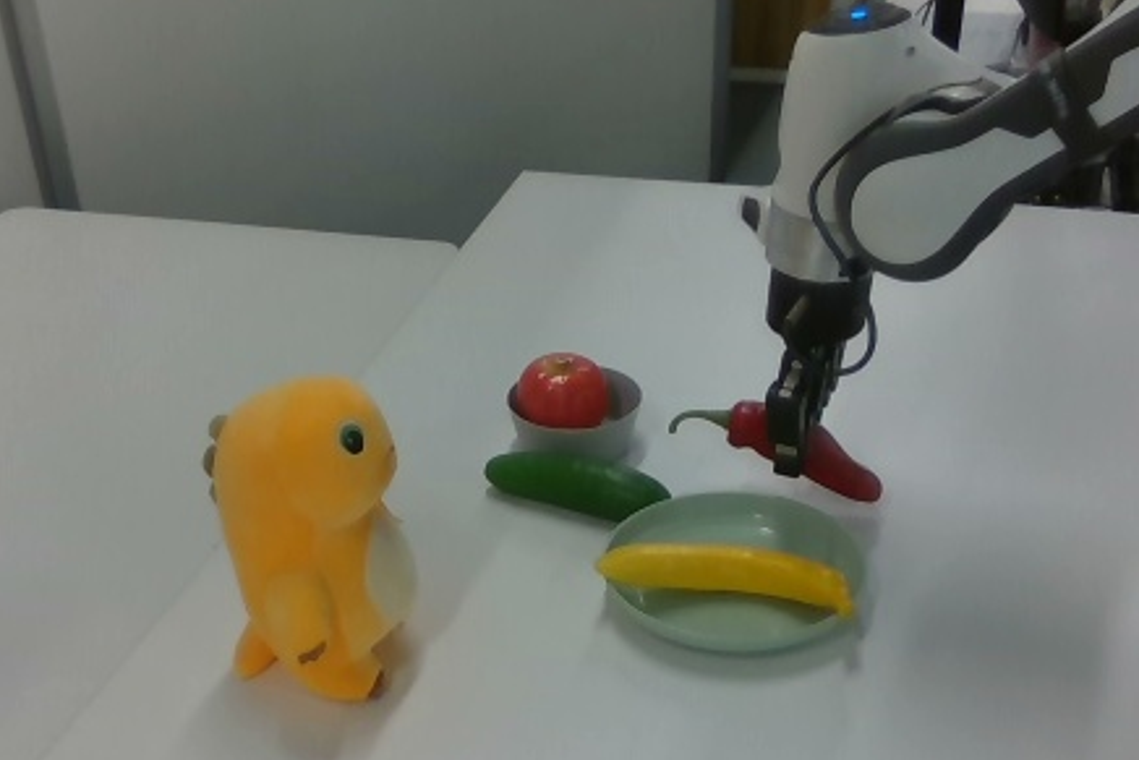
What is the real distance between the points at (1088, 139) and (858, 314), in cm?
26.7
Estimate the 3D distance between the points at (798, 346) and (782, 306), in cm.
3.2
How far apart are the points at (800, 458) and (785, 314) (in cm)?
13.0
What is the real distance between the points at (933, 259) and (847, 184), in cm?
7.4
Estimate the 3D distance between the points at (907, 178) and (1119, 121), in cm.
12.4
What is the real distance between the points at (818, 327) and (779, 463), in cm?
13.0
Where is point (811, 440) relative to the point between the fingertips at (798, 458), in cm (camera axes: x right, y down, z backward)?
1.2, -1.6, -0.6
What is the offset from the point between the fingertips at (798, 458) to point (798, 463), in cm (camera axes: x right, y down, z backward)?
-0.6, 0.7, 2.7
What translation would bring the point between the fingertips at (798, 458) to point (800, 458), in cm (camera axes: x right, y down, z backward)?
-0.5, 0.3, 3.1
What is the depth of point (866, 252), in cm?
103.8
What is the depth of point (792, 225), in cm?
114.7
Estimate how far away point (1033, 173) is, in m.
0.964
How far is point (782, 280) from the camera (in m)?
1.188
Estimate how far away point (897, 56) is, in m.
1.062
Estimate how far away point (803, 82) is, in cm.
108.9
